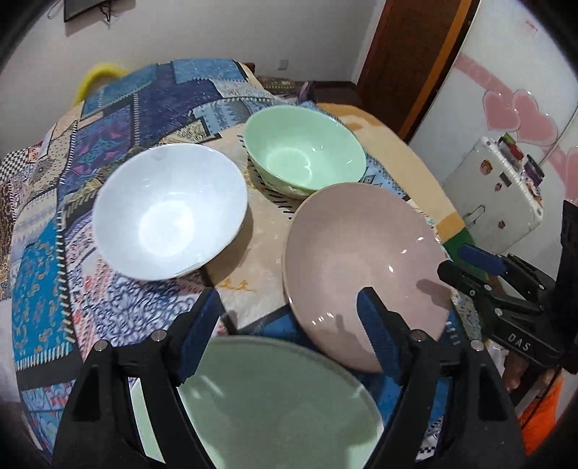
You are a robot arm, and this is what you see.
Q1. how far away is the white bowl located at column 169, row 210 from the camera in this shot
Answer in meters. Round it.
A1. Roughly 0.20 m.

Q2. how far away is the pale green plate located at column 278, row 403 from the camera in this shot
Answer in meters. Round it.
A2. Roughly 0.13 m.

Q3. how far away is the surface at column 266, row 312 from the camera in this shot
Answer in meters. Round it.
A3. Roughly 0.17 m.

